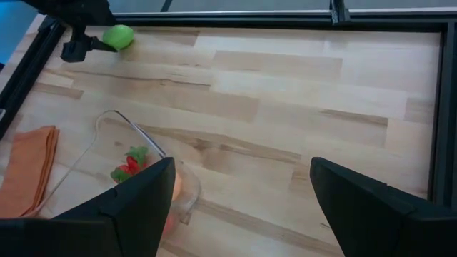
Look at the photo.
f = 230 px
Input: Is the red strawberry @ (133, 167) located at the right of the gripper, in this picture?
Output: no
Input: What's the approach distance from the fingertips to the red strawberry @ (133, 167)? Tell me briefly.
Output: 9.3 inches more.
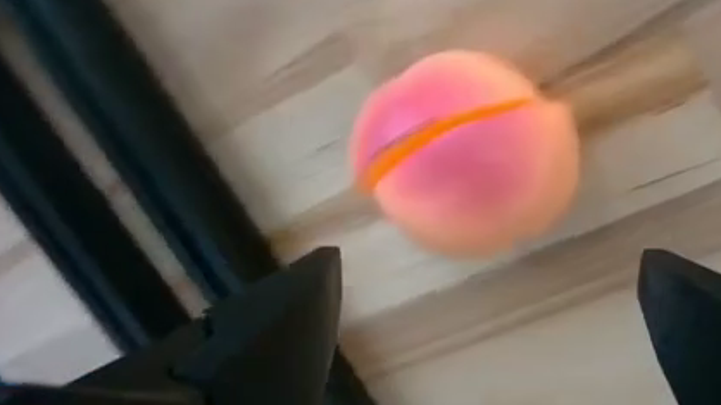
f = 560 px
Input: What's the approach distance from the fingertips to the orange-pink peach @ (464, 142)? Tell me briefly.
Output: 0.9 inches more.
